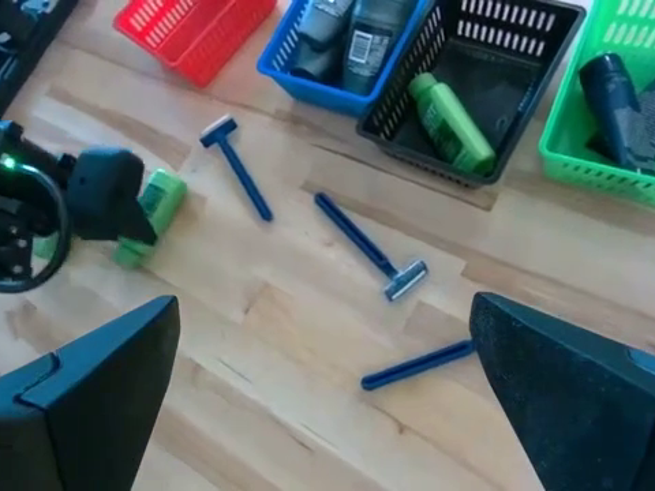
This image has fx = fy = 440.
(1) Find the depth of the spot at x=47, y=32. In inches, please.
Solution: 20.9 in
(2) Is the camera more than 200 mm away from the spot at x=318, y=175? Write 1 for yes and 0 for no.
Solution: 1
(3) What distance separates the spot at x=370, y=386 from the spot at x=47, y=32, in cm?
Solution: 57.2 cm
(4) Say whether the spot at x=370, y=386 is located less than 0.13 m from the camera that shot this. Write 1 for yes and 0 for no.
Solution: 0
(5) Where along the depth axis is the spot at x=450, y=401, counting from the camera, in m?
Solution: 0.328 m
